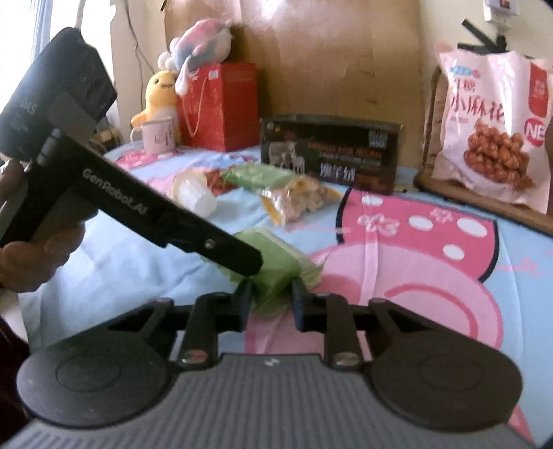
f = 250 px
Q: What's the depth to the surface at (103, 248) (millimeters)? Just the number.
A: 234
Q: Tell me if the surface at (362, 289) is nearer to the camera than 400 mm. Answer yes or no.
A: yes
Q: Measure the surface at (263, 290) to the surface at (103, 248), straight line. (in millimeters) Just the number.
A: 205
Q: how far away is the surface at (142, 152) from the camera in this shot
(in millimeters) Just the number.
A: 607
